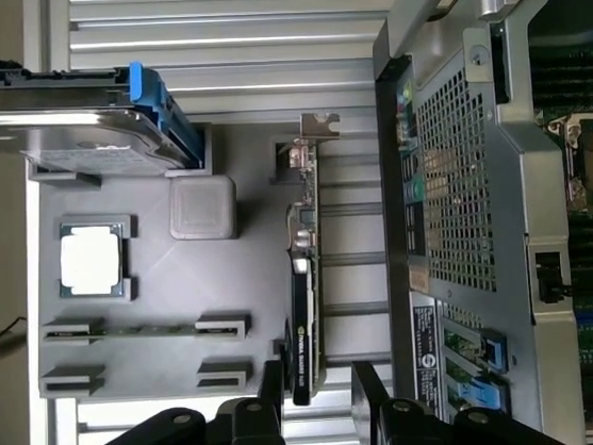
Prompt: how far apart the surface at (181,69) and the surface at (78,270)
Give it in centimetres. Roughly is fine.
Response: About 18cm

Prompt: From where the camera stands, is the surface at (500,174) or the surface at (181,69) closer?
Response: The surface at (500,174)

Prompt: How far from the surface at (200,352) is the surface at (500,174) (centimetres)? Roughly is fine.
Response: About 25cm

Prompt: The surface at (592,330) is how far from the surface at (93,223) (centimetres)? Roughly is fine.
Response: About 38cm

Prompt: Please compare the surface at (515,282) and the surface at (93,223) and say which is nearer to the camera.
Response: The surface at (515,282)

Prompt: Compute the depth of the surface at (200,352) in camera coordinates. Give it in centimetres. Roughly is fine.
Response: About 32cm

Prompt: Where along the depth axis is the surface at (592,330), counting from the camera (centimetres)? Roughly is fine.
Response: About 32cm

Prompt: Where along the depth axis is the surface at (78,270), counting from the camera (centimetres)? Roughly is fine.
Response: About 30cm

